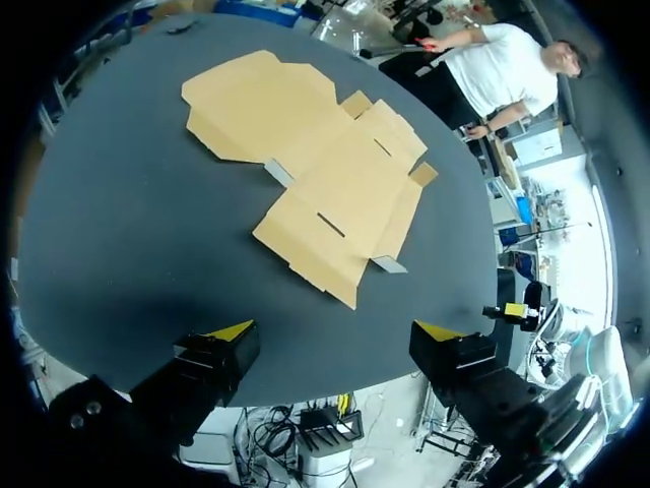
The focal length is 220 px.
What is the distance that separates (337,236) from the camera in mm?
265

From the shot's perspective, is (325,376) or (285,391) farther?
(325,376)

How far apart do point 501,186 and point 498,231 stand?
2578 millimetres

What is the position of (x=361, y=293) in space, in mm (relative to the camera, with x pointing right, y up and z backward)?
(35, -55, -272)

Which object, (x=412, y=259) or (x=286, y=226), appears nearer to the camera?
(x=286, y=226)

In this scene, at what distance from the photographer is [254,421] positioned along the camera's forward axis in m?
0.675

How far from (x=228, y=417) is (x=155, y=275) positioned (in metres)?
0.897

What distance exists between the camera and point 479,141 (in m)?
1.138

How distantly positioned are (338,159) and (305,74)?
0.189m

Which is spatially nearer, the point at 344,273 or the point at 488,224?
the point at 344,273

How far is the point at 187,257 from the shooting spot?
0.559ft

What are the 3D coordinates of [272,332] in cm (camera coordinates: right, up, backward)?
(-6.4, -8.5, -20.6)

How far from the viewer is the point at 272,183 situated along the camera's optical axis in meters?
0.229

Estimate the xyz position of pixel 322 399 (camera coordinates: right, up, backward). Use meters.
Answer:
(-0.059, -0.742, -0.889)

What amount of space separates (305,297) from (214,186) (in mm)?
156

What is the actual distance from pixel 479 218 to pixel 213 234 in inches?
27.70

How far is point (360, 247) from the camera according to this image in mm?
282

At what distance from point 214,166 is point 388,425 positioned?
1808mm

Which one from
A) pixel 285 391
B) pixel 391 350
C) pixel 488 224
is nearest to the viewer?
pixel 285 391

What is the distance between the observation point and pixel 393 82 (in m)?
0.439

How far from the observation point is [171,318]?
15.2 cm

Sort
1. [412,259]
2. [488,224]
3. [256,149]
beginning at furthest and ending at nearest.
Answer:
[488,224], [412,259], [256,149]

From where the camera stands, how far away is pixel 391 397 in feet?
4.037
